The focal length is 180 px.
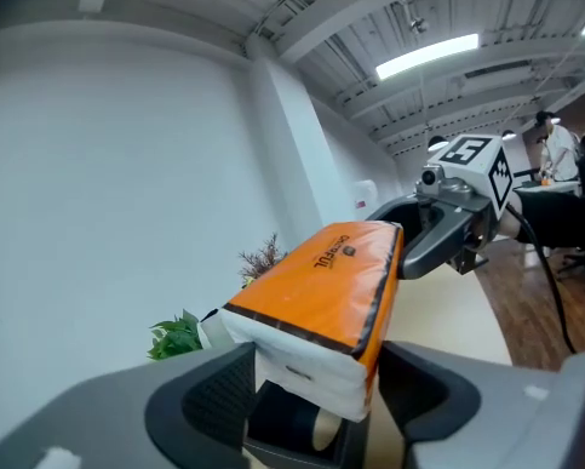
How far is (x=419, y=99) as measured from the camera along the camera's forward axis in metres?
2.991

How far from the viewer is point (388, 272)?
0.089 metres

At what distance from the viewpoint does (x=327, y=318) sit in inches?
2.79

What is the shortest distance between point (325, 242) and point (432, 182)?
16.9 centimetres

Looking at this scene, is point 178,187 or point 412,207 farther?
point 178,187

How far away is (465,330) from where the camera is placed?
0.706 feet

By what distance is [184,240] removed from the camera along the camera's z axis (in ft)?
2.729

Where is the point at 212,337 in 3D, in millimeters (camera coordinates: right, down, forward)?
(-195, 236, 379)

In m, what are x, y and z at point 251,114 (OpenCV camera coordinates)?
(-0.343, -0.951, 1.343)

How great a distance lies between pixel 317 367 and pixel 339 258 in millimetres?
60

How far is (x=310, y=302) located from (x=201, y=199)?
1.011 m

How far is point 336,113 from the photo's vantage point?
265.6cm

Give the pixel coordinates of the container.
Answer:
(302, 441)

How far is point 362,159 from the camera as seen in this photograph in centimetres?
319.0

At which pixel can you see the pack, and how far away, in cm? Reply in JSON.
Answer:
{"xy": [320, 291], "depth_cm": 8.7}

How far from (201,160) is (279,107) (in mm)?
735

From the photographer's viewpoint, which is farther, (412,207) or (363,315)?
(412,207)

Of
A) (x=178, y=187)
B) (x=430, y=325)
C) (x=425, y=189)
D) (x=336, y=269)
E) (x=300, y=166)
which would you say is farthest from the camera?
(x=300, y=166)

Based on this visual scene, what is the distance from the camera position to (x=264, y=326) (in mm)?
75
